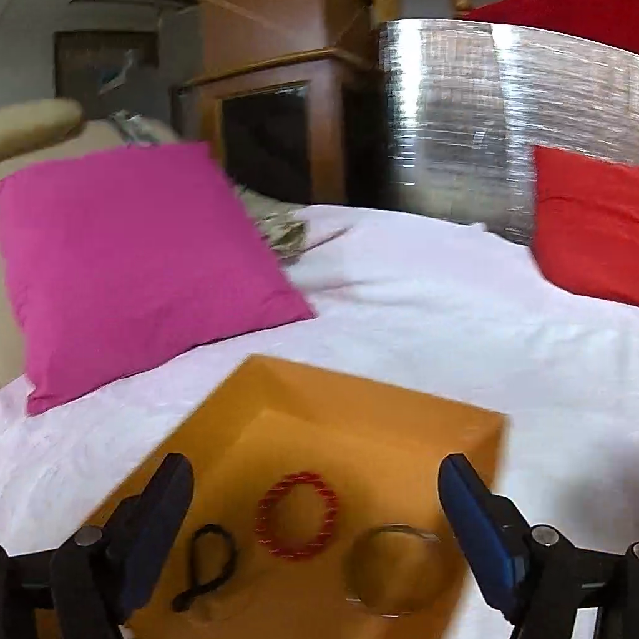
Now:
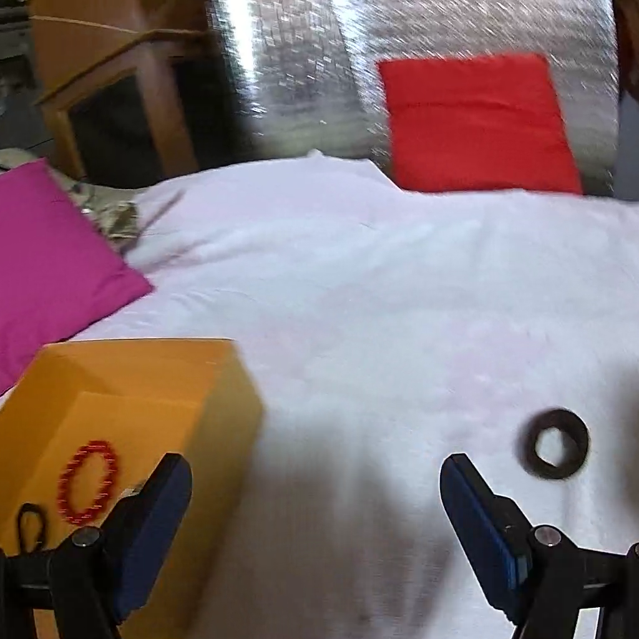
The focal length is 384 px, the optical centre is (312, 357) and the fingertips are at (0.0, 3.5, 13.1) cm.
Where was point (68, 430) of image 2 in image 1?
[253, 448]
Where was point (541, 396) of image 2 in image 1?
out of view
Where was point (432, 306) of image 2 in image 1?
[596, 408]
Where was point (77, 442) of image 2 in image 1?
[272, 466]
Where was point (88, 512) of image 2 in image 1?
[306, 548]
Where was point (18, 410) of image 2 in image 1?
[210, 413]
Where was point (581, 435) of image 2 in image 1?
out of view
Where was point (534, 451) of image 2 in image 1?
out of view
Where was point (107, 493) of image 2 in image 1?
[329, 533]
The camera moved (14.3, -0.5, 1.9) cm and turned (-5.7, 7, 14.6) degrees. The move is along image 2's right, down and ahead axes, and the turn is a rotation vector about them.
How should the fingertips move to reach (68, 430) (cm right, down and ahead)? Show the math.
Same point in image 1: (253, 448)
Lens distortion: too large to triangulate
Depth ≈ 27.9 cm
Right of the camera ≈ -21.2 cm
Down from the camera ≈ 6.3 cm
Offset = (right, down, depth) - fingertips = (-21.2, 6.3, 27.9) - (0.0, 3.5, 13.1) = (-21.2, 2.8, 14.8) cm
If I closed now, would that point be between the fingertips? no
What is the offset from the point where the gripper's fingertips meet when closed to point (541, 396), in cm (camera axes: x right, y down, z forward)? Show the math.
Same point in image 1: out of view, so can't triangulate
Depth ≈ 21.8 cm
Right of the camera ≈ 15.0 cm
Down from the camera ≈ 2.6 cm
Offset = (right, down, depth) - fingertips = (15.0, 2.6, 21.8) - (0.0, 3.5, 13.1) = (15.0, -0.9, 8.7) cm
If I closed now, would that point be between the fingertips? no
